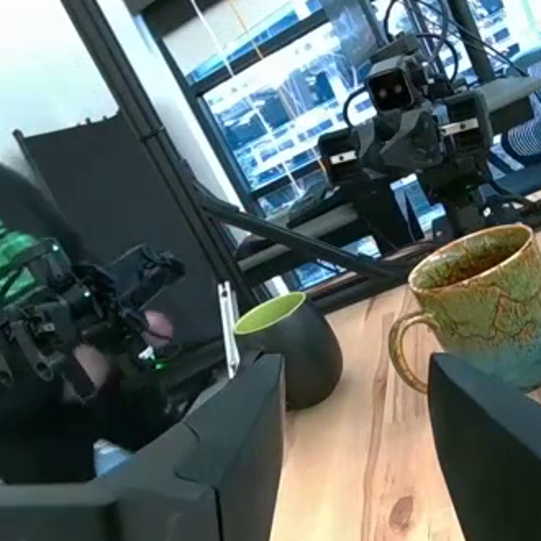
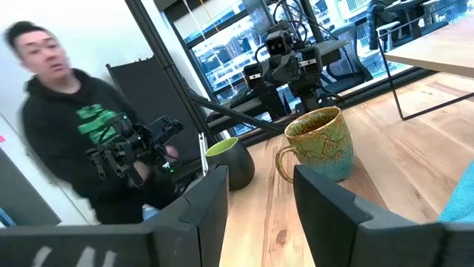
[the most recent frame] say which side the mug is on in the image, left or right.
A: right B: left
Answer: A: right
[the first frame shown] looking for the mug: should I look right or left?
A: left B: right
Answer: B: right
